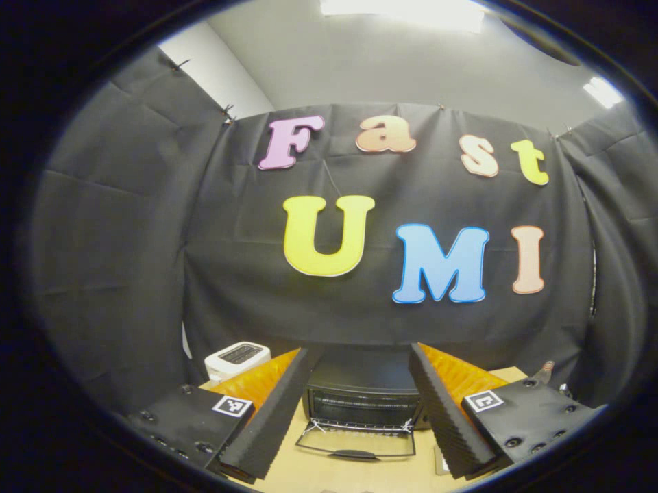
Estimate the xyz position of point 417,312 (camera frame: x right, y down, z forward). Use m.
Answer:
(0.306, 0.264, 0.690)

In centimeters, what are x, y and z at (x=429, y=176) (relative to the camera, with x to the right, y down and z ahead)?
(38.3, -31.6, 75.1)

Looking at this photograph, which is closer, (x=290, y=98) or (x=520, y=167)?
(x=520, y=167)

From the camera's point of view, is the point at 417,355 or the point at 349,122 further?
the point at 349,122

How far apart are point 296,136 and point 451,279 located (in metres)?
0.97

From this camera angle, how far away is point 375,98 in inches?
75.61

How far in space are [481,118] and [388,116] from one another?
490mm

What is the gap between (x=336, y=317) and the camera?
746 millimetres

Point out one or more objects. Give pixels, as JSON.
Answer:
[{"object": "electric oven", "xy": [362, 397]}, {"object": "glass door", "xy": [356, 441]}, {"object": "wooden table", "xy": [311, 472]}]

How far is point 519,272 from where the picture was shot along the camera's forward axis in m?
0.61

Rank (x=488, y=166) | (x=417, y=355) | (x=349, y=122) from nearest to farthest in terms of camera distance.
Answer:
(x=417, y=355) < (x=488, y=166) < (x=349, y=122)

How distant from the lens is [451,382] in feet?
0.25

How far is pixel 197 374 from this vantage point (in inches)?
33.48

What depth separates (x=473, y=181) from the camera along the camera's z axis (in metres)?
0.71

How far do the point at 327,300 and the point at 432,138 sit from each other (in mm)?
876

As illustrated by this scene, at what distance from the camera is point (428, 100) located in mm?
1697

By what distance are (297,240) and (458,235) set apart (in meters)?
0.60

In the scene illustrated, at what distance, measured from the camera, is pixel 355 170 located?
0.83 meters
